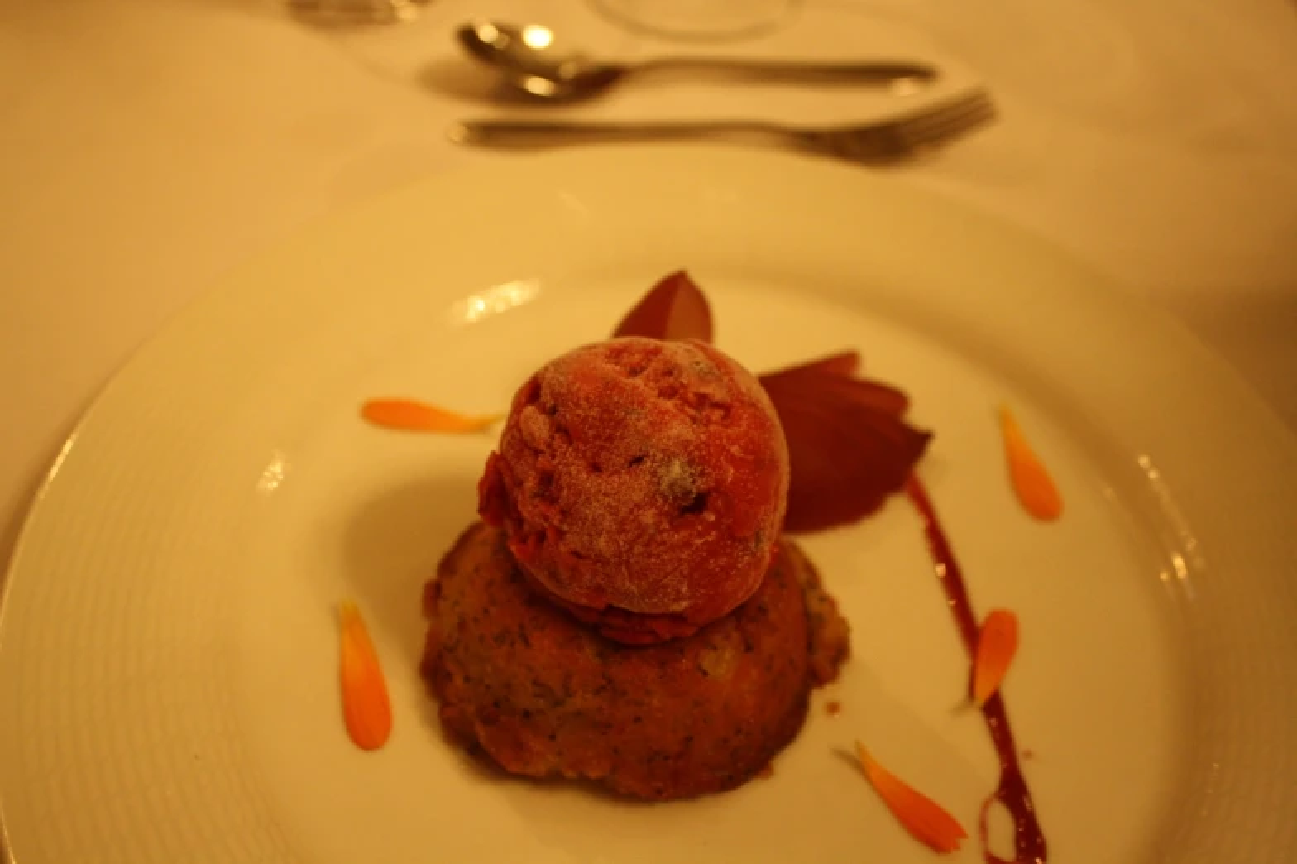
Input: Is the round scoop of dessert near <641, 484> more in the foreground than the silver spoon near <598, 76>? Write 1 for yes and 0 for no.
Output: 1
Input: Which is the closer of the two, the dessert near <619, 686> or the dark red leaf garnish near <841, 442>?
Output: dessert
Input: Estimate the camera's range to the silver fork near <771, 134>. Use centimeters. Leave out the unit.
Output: 40.0
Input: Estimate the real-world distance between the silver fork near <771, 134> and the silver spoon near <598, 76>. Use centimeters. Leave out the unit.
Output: 6.1
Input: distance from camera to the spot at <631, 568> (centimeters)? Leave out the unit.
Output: 24.1
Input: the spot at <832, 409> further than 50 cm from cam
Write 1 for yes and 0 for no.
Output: 0
